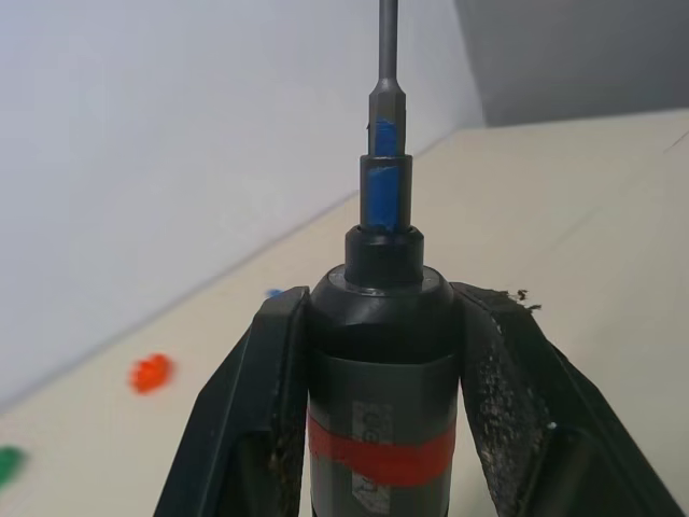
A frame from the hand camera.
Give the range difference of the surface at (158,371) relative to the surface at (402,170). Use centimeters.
37.2
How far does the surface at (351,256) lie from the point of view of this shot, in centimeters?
8.7
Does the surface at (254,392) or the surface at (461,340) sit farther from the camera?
surface at (461,340)
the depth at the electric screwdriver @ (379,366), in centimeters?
7.9
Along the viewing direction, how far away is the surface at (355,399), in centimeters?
8.1
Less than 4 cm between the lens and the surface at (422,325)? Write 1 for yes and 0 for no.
0
